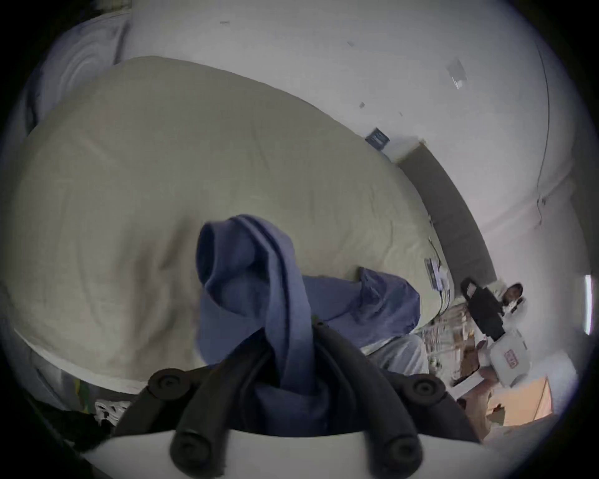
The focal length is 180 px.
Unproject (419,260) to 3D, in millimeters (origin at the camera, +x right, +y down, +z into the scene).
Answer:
(495, 83, 627)

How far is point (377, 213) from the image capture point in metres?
0.557

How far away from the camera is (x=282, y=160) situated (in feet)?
1.295

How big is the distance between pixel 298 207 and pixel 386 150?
1.317m

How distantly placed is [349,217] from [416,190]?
957 millimetres

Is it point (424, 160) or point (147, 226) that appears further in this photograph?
point (424, 160)

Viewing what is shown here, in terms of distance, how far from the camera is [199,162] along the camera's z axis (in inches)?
10.49

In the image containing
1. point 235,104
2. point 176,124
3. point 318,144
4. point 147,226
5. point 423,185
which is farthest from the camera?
point 423,185

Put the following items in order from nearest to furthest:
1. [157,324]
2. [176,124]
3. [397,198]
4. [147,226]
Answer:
[157,324], [147,226], [176,124], [397,198]

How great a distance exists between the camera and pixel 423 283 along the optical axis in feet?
1.883

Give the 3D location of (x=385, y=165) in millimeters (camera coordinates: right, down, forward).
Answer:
(534, -465, 960)

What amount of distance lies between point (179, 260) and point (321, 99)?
115.4 centimetres

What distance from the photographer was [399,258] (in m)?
0.520

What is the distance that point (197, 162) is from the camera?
0.263 m

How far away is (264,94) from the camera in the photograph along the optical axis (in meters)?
0.568

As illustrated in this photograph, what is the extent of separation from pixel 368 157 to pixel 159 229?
0.942 metres

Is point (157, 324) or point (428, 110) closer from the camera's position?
point (157, 324)

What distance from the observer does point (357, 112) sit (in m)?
0.947

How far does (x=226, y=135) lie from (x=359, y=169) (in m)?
0.515

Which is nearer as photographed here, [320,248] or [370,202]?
[320,248]

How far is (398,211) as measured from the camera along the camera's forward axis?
2.270 ft

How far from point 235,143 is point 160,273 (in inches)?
11.89

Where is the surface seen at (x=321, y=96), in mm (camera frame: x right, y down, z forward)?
(128, -880, 841)
